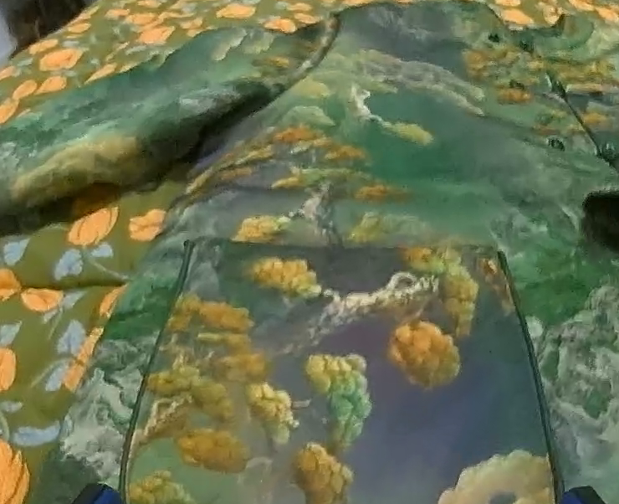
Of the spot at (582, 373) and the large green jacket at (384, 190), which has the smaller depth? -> the spot at (582, 373)
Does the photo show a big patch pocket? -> yep
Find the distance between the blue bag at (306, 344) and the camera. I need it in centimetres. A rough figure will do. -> not in the image
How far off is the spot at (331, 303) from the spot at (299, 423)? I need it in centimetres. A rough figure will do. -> 5 cm
